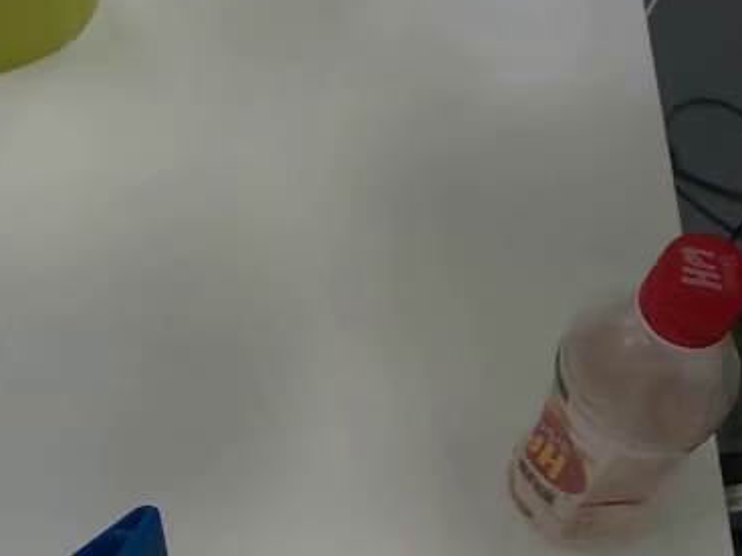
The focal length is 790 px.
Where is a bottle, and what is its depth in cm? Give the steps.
Location: (624, 399)
Opposite edges: (570, 326), (698, 443)
Size in the image = sqrt((698 - 570)^2 + (443 - 326)^2) = 173 px
True size ≈ 6.3 cm
Depth = focal length * true size / size in the image = 790 * 6.3 / 173 = 28.8 cm
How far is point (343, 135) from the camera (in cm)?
54.0
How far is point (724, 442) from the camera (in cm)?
83.3
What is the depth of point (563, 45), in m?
0.606
